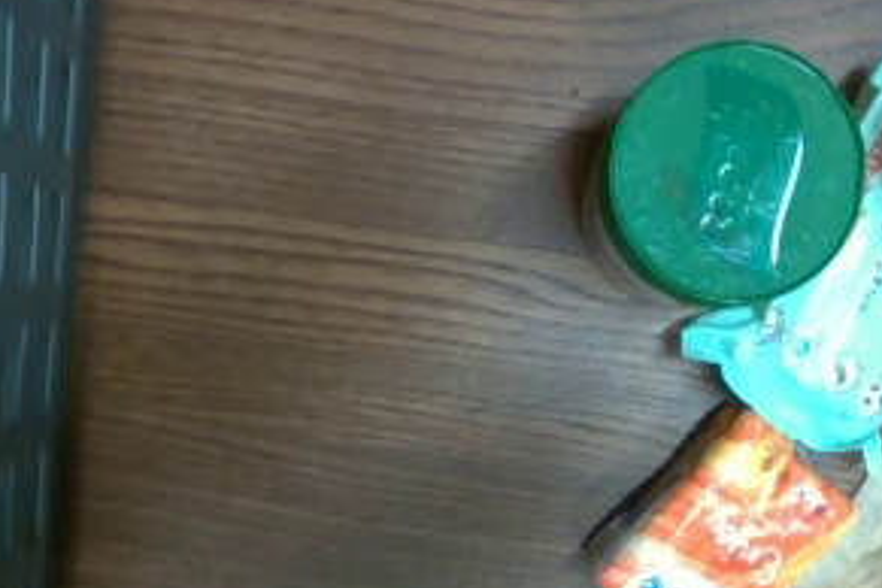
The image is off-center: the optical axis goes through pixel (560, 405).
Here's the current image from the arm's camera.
(1) Report x, y, z in inches for the lid, relative to the camera, with axes x right, y up, z forward.
Solution: (1.7, 2.1, 9.5)
